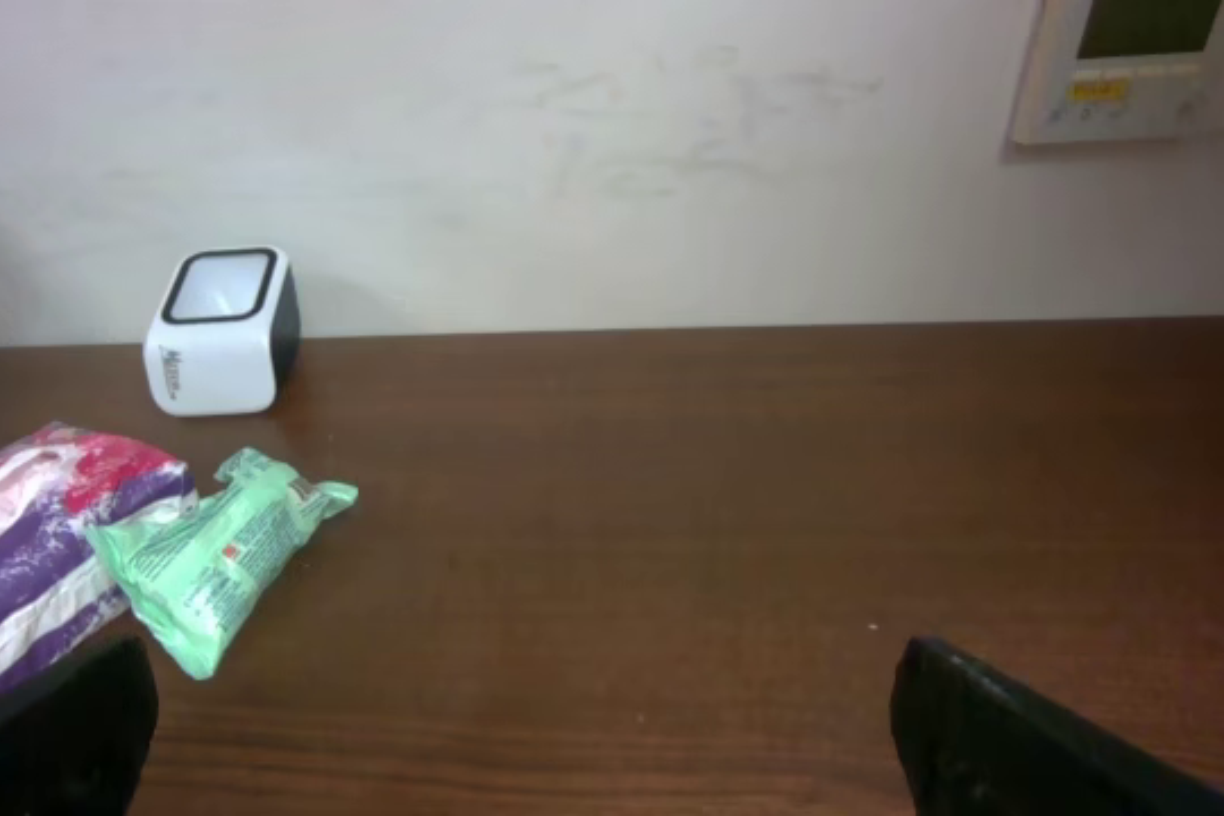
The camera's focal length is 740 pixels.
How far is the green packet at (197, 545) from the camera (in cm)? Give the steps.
Actual size: about 9.6 cm
Opposite edges: (139, 618), (269, 458)
Size in the image = sqrt((269 - 139)^2 + (618 - 458)^2) = 206 px
Depth = focal length * actual size / size in the image = 740 * 9.6 / 206 = 34.5 cm
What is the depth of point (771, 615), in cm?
33.5
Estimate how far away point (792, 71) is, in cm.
52.8
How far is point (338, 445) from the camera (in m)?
0.489
